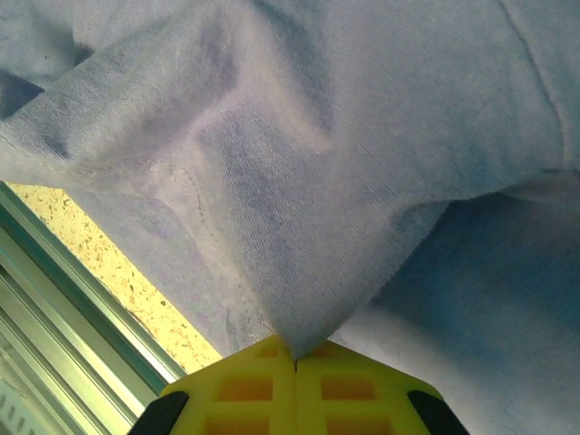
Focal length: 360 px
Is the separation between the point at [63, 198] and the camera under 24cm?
yes
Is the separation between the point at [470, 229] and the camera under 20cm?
yes
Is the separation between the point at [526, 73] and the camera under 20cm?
yes
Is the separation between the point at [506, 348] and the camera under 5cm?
no
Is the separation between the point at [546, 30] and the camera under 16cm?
yes
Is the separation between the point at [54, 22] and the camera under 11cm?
no
